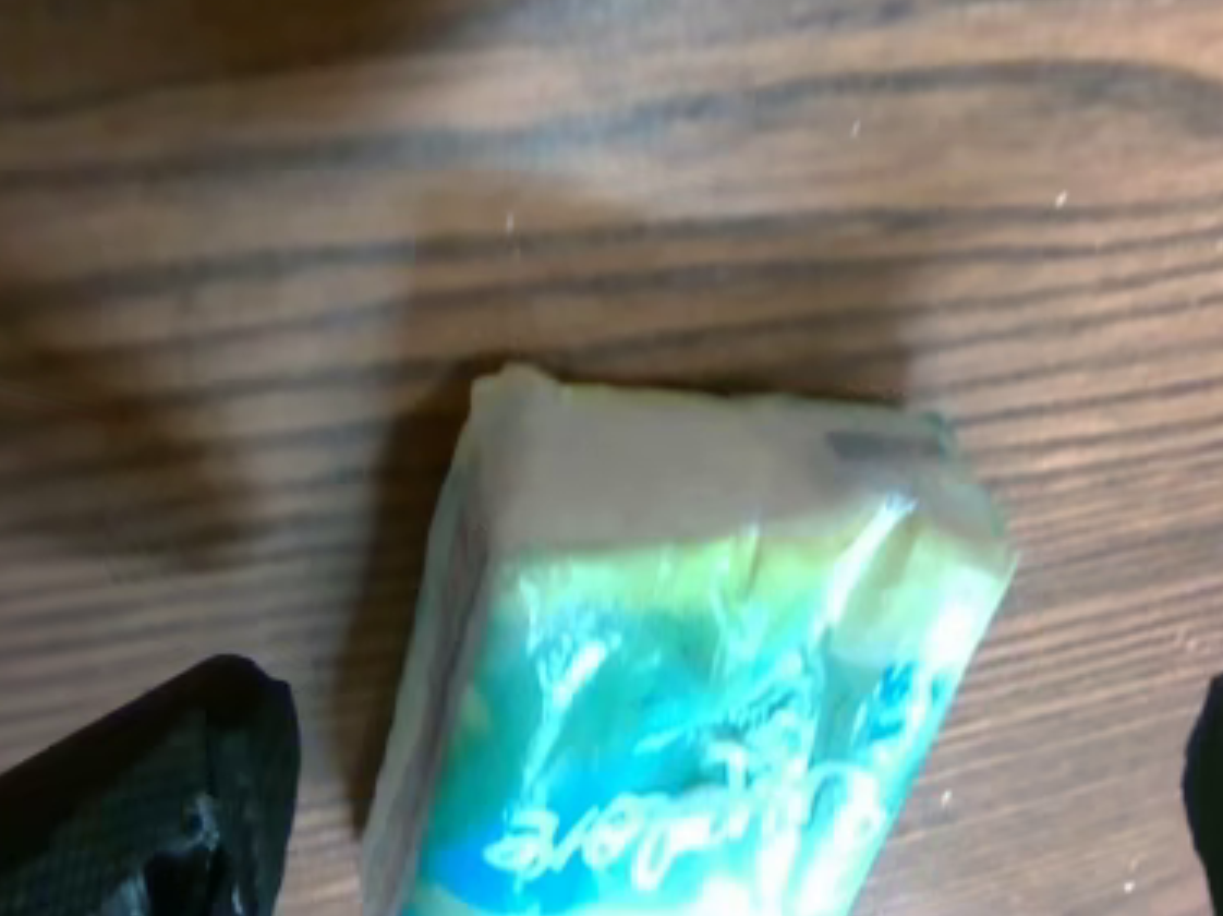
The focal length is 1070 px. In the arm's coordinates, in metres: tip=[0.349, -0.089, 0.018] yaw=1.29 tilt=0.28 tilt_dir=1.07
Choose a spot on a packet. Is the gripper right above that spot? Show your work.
Packet: pixel (717, 567)
Where the gripper would land: (721, 718)
Offset right in the picture ≈ 0.000 m
Offset up in the picture ≈ 0.018 m
Picture right, in the arm's axes = (cos(yaw), sin(yaw)) = (cos(1.29), sin(1.29)) = (0.277, 0.961)
Picture up, in the arm's axes = (-sin(yaw), cos(yaw)) = (-0.961, 0.277)
Move = offset right × picture right + offset up × picture up = 0.000 × (0.277, 0.961) + 0.018 × (-0.961, 0.277) = (-0.017, 0.005) m
Goal = tip + move = (0.349, -0.089) + (-0.017, 0.005) = (0.332, -0.084) m
Distance to move = √((-0.017)² + 0.005²) = 0.018 m
Lined up (within 0.02 m)? 0.018 < 0.02, so yes
